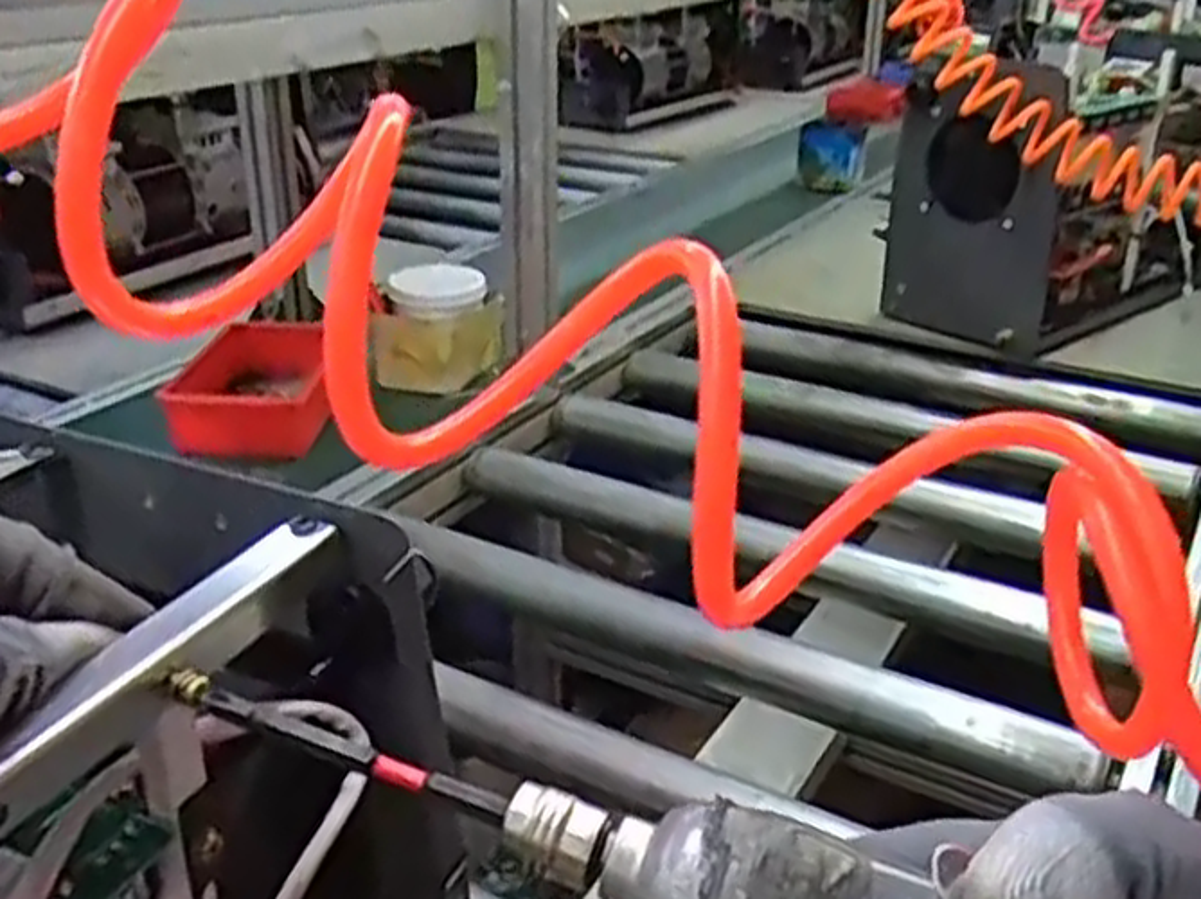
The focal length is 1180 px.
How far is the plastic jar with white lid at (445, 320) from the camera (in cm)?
121.5
